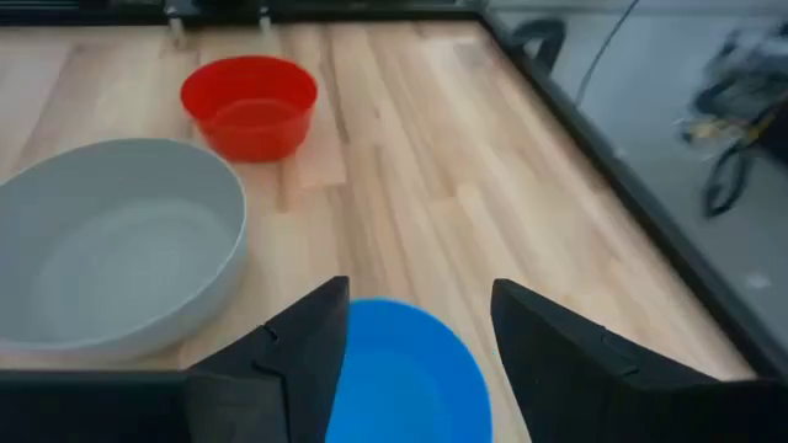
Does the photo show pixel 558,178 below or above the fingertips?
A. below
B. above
B
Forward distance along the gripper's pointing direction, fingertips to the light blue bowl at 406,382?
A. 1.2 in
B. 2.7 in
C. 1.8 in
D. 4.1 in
D
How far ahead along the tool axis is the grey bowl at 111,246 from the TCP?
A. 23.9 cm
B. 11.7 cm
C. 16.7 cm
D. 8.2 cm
C
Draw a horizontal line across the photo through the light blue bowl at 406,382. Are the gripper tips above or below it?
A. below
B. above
B
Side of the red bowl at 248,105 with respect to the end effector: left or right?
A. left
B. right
A
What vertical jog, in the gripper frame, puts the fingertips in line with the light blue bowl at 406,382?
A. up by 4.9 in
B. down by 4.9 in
B
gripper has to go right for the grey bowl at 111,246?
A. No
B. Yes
A
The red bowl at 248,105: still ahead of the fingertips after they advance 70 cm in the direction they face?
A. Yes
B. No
B
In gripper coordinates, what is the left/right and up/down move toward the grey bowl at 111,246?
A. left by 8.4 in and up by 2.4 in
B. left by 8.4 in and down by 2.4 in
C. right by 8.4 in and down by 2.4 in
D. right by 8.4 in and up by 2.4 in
B
